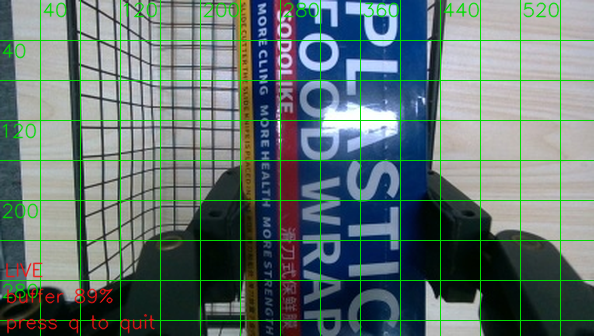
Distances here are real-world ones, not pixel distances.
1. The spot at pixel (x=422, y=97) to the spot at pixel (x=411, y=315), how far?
5.9 centimetres.
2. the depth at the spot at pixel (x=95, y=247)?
20.7 centimetres.
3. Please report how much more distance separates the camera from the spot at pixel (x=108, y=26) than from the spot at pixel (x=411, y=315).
10.7 centimetres.
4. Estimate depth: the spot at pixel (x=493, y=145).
20.9 centimetres.
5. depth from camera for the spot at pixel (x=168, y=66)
19.3 centimetres.
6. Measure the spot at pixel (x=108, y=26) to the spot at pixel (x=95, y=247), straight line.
14.6 centimetres.
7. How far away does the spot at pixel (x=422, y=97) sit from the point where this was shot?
8.0 centimetres.
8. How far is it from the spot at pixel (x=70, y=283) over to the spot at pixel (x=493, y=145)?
30.9 centimetres.
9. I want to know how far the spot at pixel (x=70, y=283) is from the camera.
21.0 centimetres.
